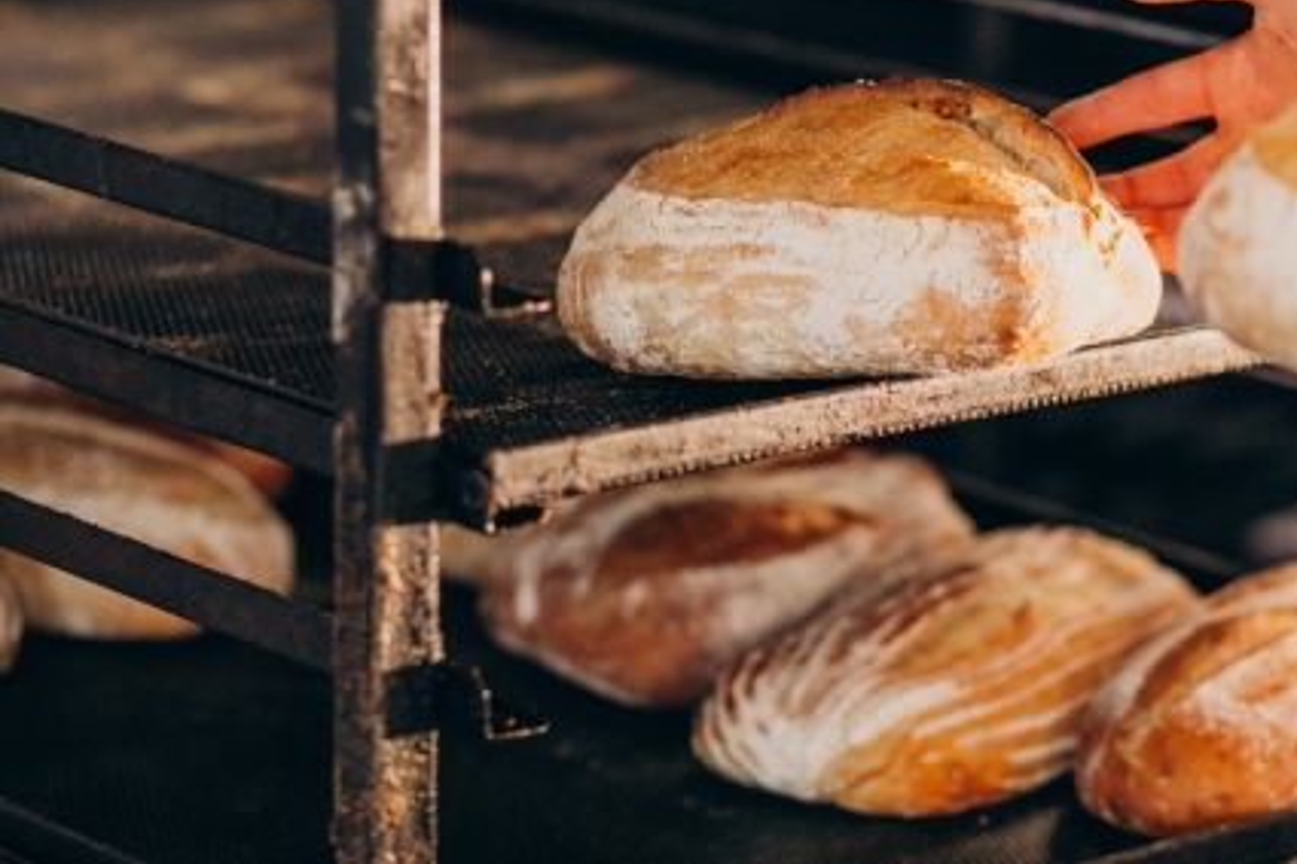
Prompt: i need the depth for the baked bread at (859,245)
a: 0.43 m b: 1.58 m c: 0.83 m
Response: b

